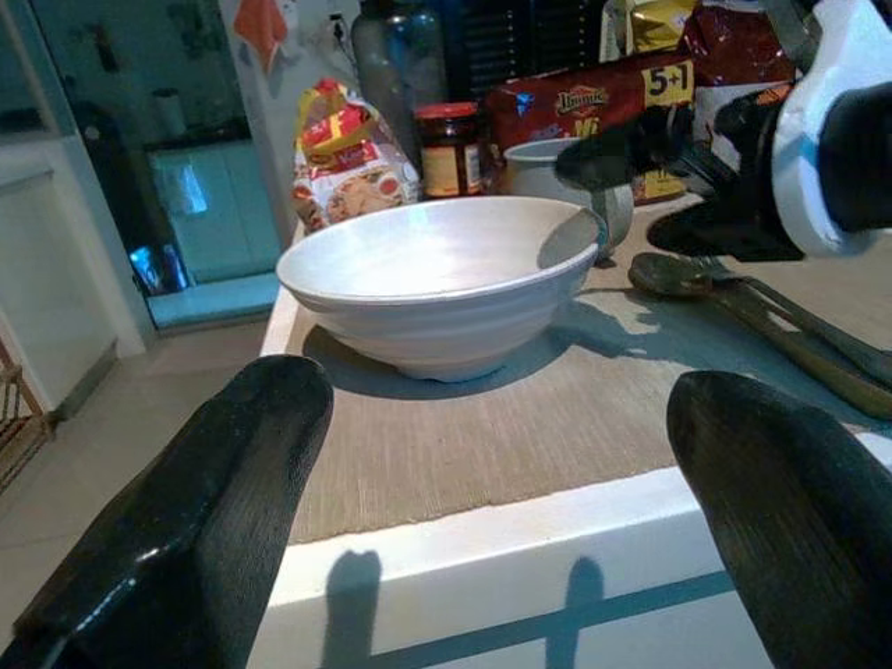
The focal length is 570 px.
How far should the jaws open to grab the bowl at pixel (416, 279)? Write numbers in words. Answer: Twelve centimetres.
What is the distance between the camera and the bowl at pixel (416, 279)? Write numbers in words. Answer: Thirty-five centimetres.
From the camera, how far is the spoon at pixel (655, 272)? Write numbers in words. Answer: Thirty-six centimetres.
